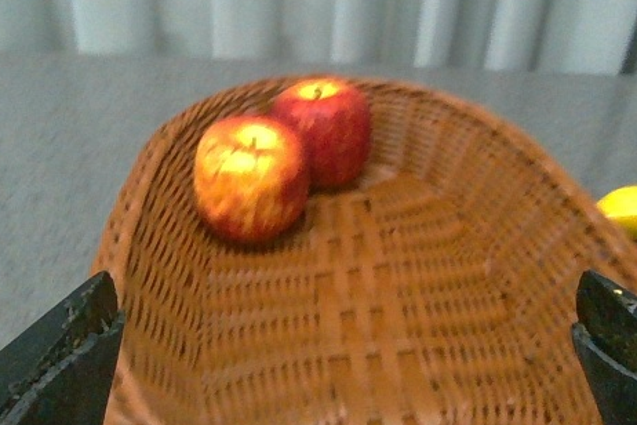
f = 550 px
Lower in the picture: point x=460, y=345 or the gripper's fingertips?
Point x=460, y=345.
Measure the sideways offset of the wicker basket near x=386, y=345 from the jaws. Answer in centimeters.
4.0cm right.
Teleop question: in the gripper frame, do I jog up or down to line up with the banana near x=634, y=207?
Down.
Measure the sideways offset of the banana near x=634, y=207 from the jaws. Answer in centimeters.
21.5cm right.
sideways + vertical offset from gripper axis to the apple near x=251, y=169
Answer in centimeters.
2.7cm left; 8.0cm down.
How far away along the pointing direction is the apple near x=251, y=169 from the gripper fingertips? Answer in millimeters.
Around 176mm.
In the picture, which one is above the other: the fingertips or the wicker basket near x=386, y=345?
The fingertips.
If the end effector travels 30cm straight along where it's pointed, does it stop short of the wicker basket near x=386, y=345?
No.
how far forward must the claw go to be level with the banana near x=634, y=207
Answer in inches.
Around 8.3in.
